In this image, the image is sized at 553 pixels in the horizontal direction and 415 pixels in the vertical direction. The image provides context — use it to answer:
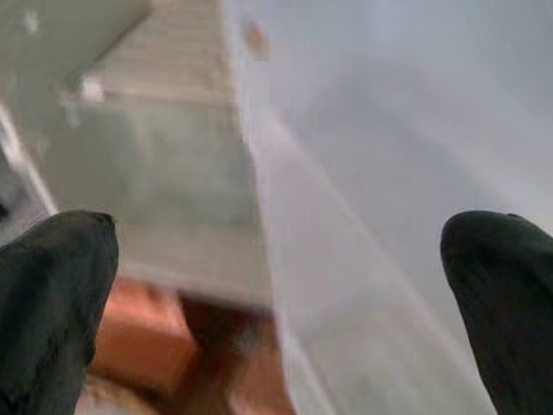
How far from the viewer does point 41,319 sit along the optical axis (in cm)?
6.4

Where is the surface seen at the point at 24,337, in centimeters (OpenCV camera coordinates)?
(-3.0, 1.6, 6.1)

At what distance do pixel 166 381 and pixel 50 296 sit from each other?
2.558 feet

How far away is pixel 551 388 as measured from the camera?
0.232 ft

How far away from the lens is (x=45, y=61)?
590 mm

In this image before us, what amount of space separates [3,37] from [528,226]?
586mm

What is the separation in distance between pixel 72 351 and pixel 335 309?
12.39 inches

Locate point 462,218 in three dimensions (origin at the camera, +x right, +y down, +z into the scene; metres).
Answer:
(0.035, 0.002, 0.100)

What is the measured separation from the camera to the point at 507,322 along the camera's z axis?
3.16 inches

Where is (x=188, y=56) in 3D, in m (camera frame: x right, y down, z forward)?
(-0.105, -0.179, 0.606)

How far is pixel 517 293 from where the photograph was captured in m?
0.077

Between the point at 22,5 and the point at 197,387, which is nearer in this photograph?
the point at 22,5

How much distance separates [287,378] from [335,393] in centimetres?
7.7

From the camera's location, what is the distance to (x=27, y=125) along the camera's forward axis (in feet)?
1.925

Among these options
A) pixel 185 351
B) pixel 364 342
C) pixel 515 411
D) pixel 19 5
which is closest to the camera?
pixel 515 411

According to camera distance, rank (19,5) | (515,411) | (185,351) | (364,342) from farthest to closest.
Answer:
(185,351) > (19,5) > (364,342) > (515,411)

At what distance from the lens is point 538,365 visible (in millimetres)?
73

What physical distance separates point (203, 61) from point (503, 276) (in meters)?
0.553

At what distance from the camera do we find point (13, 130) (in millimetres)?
570

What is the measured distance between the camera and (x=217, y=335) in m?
0.880

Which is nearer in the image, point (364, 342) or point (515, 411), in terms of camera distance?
point (515, 411)

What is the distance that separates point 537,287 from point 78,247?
6.7 centimetres
